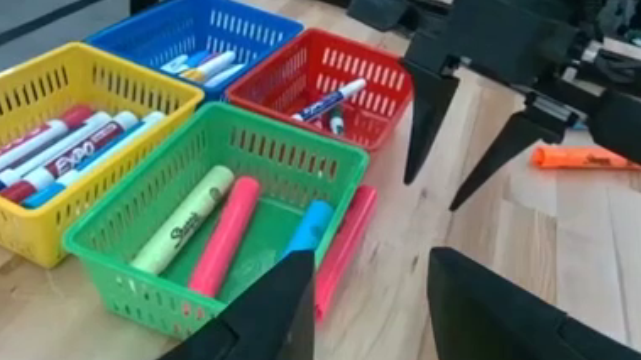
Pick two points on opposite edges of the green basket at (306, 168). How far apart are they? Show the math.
Actual span ~ 15.7 cm
Opposite edges: (114, 312), (319, 135)
Span in pixels = sqrt((319 - 114)**2 + (312 - 135)**2) = 271 px
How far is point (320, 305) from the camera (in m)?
0.299
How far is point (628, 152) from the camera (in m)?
0.269
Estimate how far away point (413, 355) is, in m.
0.301
